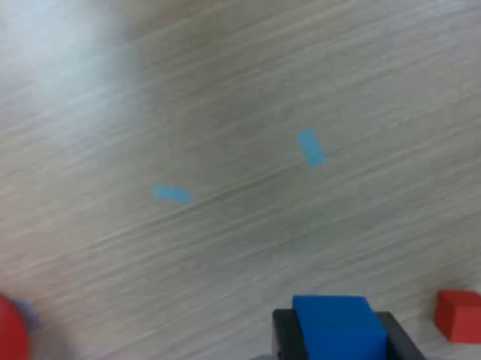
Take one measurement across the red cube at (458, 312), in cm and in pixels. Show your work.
True size ≈ 3.4 cm
Opposite edges: (458, 290), (458, 342)
Apparent size = 342 − 290 = 52 px
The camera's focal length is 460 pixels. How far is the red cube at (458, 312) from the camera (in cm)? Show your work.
Depth = focal length × true size / apparent size = 460 × 3.4 / 52 = 30.1 cm
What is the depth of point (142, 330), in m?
0.310
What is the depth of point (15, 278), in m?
0.300
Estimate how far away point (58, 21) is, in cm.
26.7
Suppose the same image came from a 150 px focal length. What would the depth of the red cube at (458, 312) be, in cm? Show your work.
Depth = focal length × true size / apparent size = 150 × 3.4 / 52 = 9.8 cm
